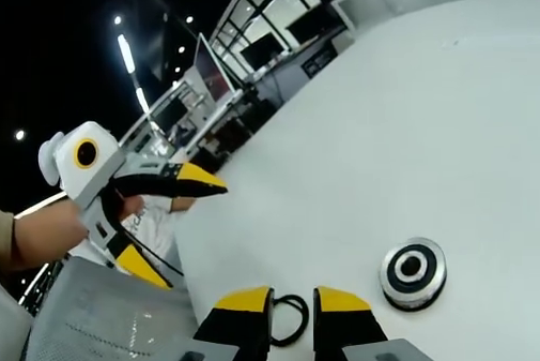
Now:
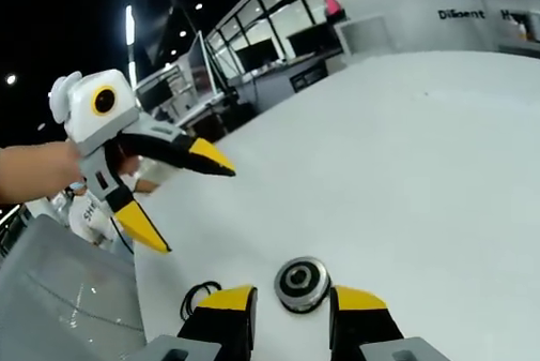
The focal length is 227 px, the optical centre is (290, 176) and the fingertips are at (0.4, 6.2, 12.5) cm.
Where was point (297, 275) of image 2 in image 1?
[409, 264]
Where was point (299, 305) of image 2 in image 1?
[410, 301]
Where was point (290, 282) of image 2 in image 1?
[401, 273]
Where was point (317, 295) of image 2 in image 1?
[434, 286]
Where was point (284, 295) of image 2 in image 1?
[394, 290]
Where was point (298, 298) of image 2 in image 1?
[412, 293]
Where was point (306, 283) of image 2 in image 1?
[422, 273]
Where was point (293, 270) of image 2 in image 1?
[402, 258]
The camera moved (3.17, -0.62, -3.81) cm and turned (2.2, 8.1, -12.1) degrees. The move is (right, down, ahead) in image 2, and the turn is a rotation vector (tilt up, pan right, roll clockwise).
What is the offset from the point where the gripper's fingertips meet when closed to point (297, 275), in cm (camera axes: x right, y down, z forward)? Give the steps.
In image 1: (409, 264)
Lens distortion: too large to triangulate
Depth: about 15.6 cm
Right of the camera: about 0.6 cm
Down from the camera: about 7.4 cm
Offset = (right, down, depth) - fingertips = (0.6, 7.4, 15.6) - (0.4, 6.2, 12.5) = (0.2, 1.2, 3.1) cm
Would the fingertips close on that exact spot? no
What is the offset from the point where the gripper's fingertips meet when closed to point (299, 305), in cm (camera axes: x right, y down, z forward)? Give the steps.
In image 1: (410, 301)
Lens distortion: too large to triangulate
Depth: about 14.1 cm
Right of the camera: about 0.7 cm
Down from the camera: about 9.1 cm
Offset = (right, down, depth) - fingertips = (0.7, 9.1, 14.1) - (0.4, 6.2, 12.5) = (0.3, 2.9, 1.6) cm
Would the fingertips close on that exact spot? no
